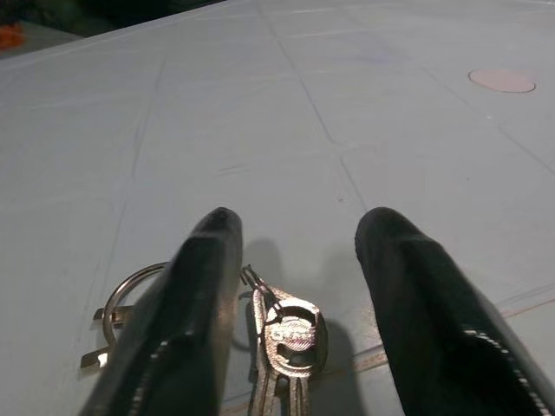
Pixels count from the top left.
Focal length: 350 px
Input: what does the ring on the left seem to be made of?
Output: shiny metal
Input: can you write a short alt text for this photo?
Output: two dark gripper fingers reach over a shiny keychain-like object on a pale, creased surface.
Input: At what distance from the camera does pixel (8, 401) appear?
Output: 10.1 cm
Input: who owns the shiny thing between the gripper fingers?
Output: i can't tell who owns it from the photo.
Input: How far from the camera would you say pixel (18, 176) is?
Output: 18.0 cm
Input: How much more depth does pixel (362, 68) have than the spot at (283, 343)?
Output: 18.6 cm
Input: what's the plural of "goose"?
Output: geese
